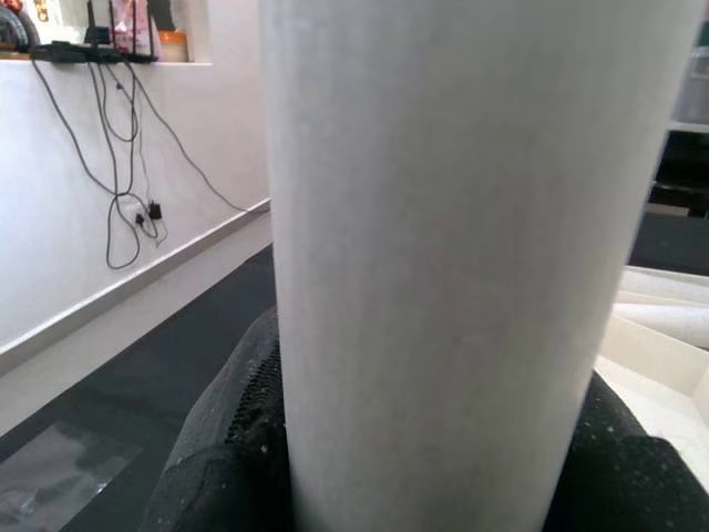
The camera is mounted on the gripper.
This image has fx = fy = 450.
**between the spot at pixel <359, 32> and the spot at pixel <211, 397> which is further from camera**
spot at pixel <211, 397>

